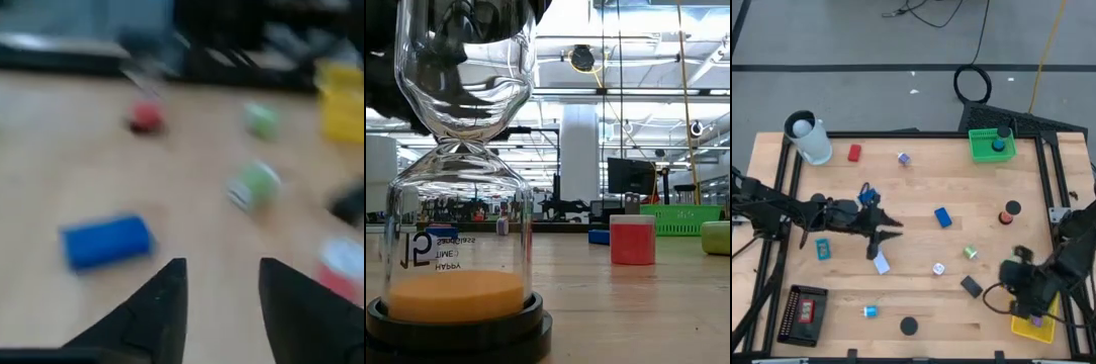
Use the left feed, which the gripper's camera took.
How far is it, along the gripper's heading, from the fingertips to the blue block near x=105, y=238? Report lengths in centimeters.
14.7
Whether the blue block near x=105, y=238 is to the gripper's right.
No
